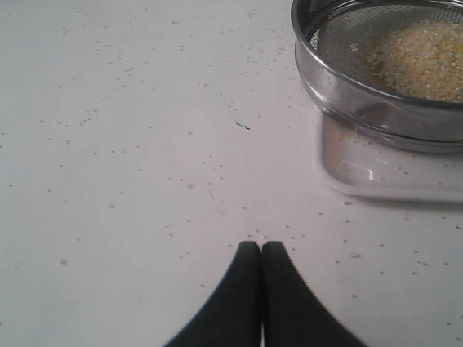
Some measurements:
The horizontal offset in the image from the tool tip to the white tray @ (362, 167) is 74 millimeters right.
To be in line with the sieve @ (340, 22), the fingertips should slide 77 millimeters right.
According to the wrist camera, the sieve @ (340, 22) sits relative to the claw's center line at 63 millimeters up.
